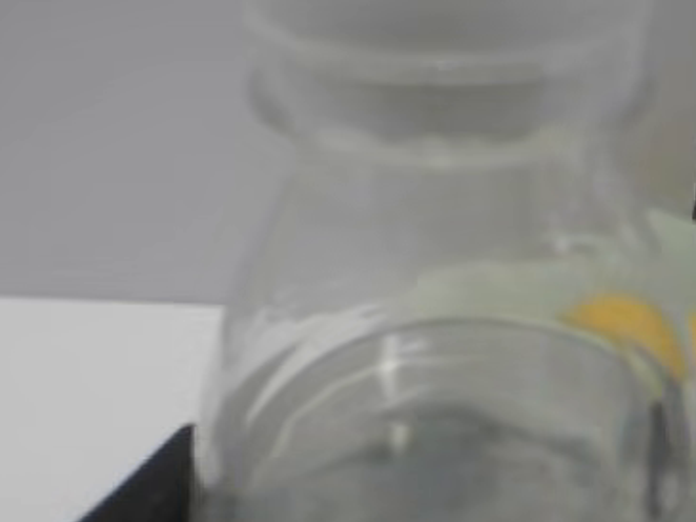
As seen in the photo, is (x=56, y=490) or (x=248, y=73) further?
(x=248, y=73)

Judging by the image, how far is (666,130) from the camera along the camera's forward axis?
36.4 cm

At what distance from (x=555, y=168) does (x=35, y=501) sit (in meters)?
0.226

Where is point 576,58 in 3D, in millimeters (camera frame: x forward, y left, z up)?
(352, -87, 78)

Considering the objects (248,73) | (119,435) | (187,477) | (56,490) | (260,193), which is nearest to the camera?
(187,477)

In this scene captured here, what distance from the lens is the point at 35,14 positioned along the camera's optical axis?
1.207ft

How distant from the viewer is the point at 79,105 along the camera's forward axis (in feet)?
1.263

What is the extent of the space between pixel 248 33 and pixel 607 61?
0.138 m

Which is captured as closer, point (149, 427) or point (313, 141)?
point (149, 427)

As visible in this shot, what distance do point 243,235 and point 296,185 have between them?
0.037 meters

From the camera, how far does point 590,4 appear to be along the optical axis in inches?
13.41

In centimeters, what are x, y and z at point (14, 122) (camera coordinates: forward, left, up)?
(39.3, 13.5, 5.6)

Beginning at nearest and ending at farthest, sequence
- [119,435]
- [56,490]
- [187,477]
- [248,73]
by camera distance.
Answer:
[187,477], [56,490], [119,435], [248,73]

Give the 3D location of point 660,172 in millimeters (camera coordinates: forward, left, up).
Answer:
(374, -127, 36)

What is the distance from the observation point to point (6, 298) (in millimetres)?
435

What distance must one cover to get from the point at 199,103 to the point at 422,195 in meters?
0.096

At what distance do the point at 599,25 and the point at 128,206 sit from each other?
0.207m

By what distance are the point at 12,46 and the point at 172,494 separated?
318 millimetres

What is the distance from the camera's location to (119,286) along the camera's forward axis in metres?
0.426

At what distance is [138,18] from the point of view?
1.189ft

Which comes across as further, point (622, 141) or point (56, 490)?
point (622, 141)

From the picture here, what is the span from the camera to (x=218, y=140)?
38.4 cm

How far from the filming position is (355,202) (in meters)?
0.372
